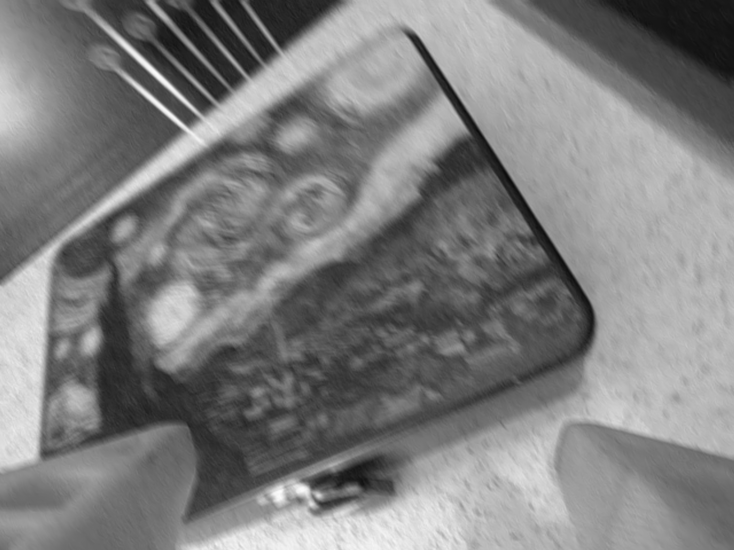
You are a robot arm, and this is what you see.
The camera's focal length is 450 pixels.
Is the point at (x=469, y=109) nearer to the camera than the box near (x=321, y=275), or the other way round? The box near (x=321, y=275).
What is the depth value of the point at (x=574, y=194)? Approximately 23.8 cm.
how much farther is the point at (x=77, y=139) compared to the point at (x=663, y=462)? Approximately 30.2 cm.
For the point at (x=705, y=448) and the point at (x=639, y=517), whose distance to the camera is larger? The point at (x=705, y=448).
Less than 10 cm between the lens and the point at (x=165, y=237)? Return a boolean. False
